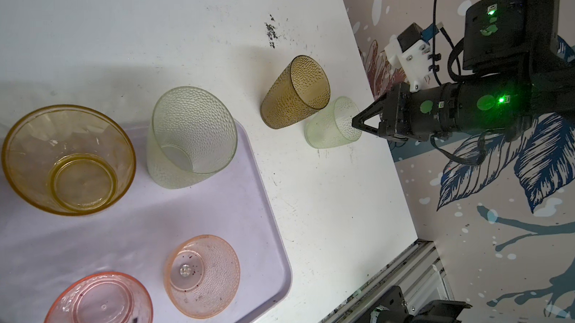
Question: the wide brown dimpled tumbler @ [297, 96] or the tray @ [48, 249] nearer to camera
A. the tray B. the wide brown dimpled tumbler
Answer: A

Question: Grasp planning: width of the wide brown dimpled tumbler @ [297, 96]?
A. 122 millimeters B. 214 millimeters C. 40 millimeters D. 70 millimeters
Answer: D

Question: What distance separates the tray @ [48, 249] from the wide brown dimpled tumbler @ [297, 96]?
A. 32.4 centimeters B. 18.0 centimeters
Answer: A

